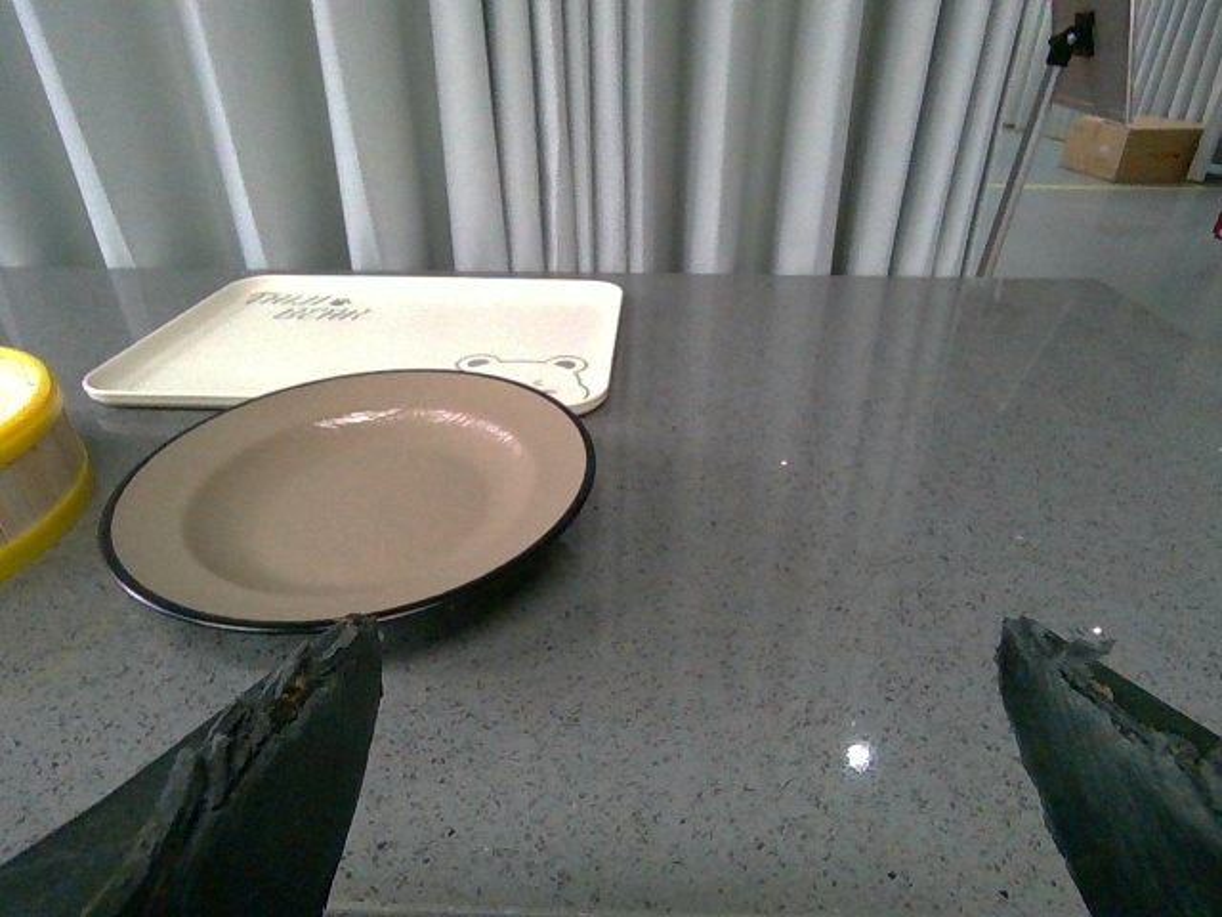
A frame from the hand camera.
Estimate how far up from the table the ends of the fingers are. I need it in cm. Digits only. 16.4
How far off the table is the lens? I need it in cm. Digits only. 23.4
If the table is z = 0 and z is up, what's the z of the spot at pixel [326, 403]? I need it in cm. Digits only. 4.2
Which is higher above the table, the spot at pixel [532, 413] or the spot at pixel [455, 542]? spot at pixel [532, 413]
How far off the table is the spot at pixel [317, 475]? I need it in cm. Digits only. 2.2
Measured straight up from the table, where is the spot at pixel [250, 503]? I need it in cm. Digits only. 2.6
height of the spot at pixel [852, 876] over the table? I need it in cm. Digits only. 0.0
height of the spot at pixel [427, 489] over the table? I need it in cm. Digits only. 2.1
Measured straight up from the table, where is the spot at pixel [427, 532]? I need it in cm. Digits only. 2.0
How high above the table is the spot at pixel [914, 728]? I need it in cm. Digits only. 0.0
